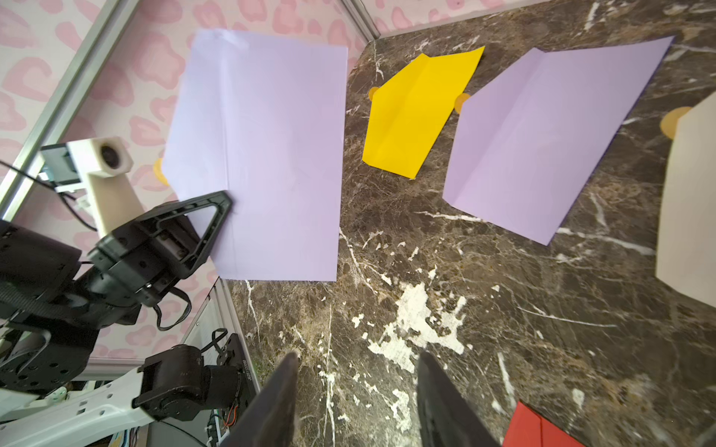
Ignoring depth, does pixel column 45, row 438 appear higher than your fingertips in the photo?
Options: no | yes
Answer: no
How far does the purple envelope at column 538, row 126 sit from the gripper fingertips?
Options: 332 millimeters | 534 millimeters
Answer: 332 millimeters
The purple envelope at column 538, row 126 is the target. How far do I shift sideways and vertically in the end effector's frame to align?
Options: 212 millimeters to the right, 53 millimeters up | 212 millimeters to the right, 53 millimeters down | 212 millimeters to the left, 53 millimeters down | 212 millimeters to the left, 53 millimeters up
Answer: 212 millimeters to the right, 53 millimeters up
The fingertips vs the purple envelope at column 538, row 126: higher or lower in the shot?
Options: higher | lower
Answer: lower
